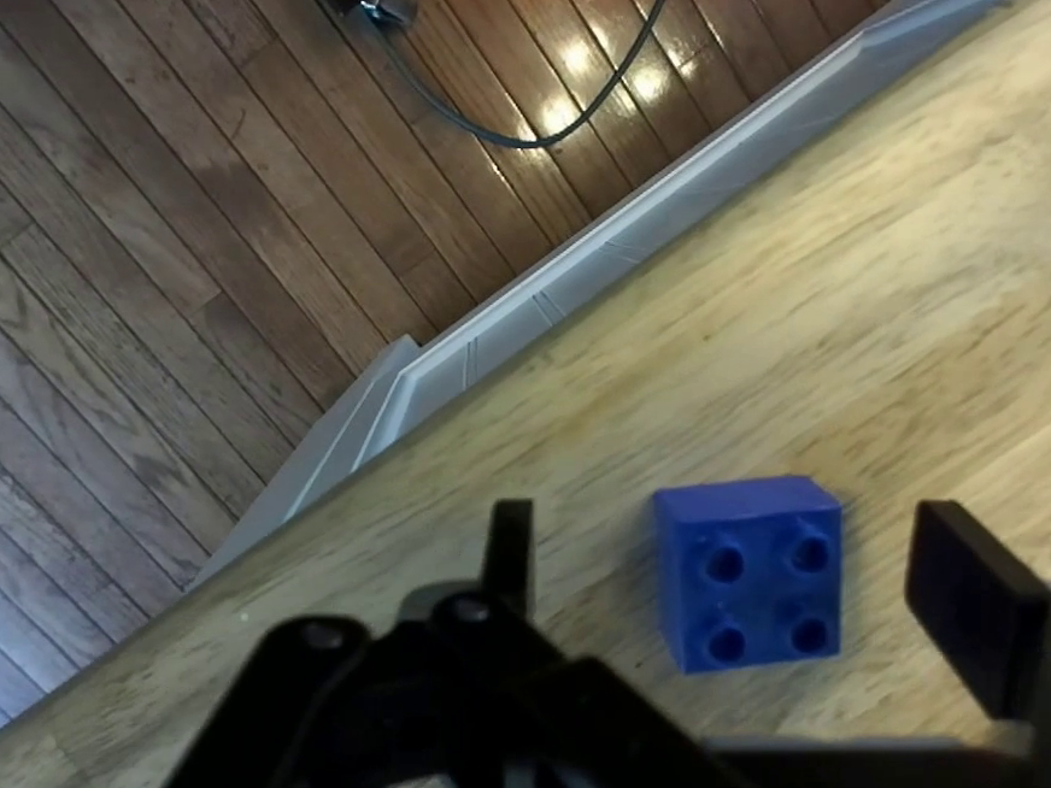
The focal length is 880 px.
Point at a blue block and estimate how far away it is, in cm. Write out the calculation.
Position in the image: (749, 588)
Endpoints: (744, 480), (761, 665)
Size in the image = √((761 - 744)² + (665 - 480)²) = 186 px
Real size ≈ 3.5 cm
Depth = focal length · real size / size in the image = 880 · 3.5 / 186 = 16.6 cm
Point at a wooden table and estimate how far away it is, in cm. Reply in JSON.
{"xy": [992, 358], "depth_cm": 17.9}
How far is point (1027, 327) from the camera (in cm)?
17.9
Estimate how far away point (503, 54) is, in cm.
99.2
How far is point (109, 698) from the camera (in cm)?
17.5
